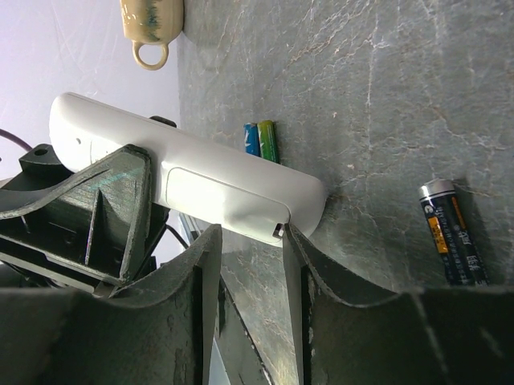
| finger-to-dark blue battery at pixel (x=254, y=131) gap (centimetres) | 10.1 |
